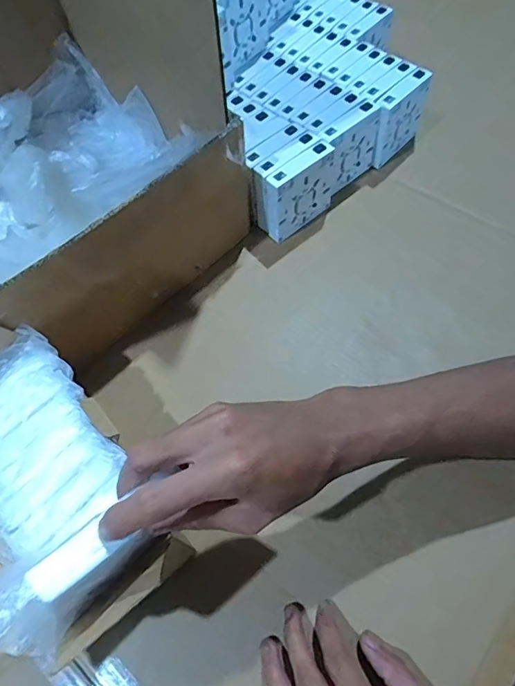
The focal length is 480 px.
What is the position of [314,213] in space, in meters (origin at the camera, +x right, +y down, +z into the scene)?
(0.068, -0.156, 0.570)

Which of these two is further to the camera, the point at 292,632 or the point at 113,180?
the point at 113,180

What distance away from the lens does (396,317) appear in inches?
20.08

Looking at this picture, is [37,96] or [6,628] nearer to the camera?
[6,628]

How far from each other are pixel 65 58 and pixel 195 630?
2.097 feet

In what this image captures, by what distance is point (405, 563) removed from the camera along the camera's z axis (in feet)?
1.290

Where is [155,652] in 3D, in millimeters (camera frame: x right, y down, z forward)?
(-80, 243, 373)

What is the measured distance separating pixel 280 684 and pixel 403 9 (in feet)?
4.136

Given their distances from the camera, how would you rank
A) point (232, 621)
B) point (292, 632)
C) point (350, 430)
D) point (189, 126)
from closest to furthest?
point (350, 430) → point (292, 632) → point (232, 621) → point (189, 126)

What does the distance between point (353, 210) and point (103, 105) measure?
35.1 cm

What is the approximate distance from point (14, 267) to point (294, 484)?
0.330m

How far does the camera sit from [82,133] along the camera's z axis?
0.609 metres

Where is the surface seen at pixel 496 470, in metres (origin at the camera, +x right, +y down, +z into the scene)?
(0.209, 0.112, 0.416)

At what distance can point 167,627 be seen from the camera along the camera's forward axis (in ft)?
1.248

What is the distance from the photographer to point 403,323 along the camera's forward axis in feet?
1.668

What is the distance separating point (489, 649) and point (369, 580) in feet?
0.318

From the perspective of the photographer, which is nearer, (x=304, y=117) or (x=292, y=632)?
(x=292, y=632)

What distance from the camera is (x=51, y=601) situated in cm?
23.9

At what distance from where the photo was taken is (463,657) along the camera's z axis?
0.361 meters

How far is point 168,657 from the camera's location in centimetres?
37.2

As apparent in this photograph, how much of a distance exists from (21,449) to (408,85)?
551 millimetres

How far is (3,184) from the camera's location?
522mm

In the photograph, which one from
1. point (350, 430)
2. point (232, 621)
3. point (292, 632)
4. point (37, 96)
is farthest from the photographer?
point (37, 96)
